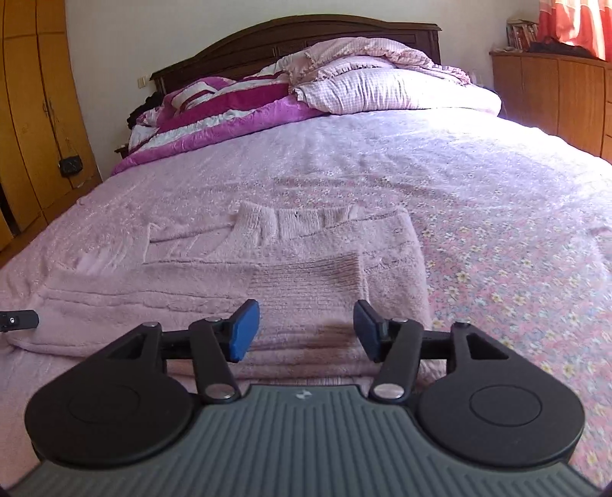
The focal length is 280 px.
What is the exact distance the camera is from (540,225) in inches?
9.21

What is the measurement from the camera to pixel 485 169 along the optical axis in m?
0.386

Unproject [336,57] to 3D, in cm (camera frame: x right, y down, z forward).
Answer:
(13.8, -82.9, 110.4)

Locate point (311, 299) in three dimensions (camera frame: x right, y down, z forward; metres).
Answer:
(0.004, 0.040, 0.188)

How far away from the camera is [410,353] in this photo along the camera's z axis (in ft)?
0.238

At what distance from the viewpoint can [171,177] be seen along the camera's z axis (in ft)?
2.311

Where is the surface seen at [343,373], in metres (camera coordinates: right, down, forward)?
(0.021, 0.074, 0.145)

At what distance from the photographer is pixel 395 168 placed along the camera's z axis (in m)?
0.436

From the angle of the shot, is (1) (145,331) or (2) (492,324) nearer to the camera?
(1) (145,331)

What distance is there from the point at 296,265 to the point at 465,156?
41.8 cm

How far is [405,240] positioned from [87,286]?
0.336 meters

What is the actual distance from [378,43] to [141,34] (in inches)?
73.17

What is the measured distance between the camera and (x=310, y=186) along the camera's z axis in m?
0.403

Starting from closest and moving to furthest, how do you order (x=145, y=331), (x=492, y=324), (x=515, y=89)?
(x=145, y=331) < (x=492, y=324) < (x=515, y=89)

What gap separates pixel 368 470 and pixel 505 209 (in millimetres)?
335

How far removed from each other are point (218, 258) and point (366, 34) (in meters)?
2.004

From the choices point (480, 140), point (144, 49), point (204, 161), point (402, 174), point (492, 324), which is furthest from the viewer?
point (144, 49)

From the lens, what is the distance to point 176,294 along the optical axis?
0.213 meters

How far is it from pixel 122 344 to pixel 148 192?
0.669 meters

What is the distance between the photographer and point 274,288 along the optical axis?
204 millimetres

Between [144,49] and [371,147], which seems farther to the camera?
[144,49]

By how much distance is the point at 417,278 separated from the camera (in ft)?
0.614

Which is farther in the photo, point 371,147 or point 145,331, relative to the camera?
point 371,147
